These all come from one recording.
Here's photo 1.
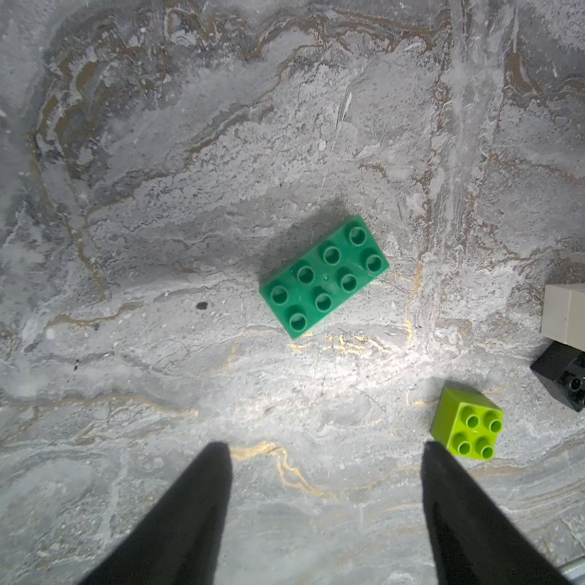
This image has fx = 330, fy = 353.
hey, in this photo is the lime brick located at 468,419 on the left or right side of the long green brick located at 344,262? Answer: right
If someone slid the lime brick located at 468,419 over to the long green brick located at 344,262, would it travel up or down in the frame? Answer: up
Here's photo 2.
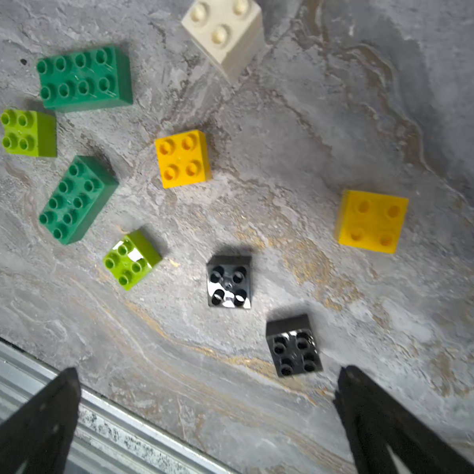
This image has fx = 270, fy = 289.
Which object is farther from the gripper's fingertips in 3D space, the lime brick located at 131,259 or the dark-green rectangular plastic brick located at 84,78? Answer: dark-green rectangular plastic brick
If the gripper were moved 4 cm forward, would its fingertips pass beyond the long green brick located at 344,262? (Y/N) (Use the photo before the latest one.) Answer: N
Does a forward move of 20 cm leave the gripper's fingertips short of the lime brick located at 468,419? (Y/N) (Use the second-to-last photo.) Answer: N
